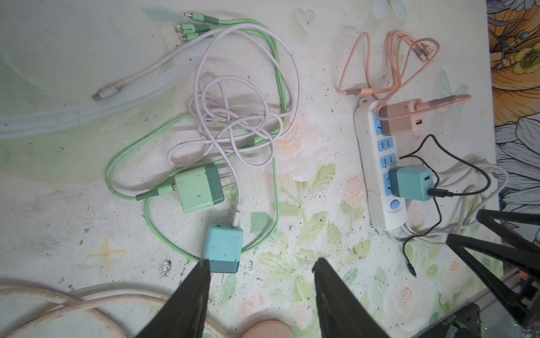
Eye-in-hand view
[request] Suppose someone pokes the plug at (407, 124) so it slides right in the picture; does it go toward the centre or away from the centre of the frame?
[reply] away from the centre
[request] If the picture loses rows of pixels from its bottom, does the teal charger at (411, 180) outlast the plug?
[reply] no
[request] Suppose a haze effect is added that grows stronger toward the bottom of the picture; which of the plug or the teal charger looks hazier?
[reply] the teal charger
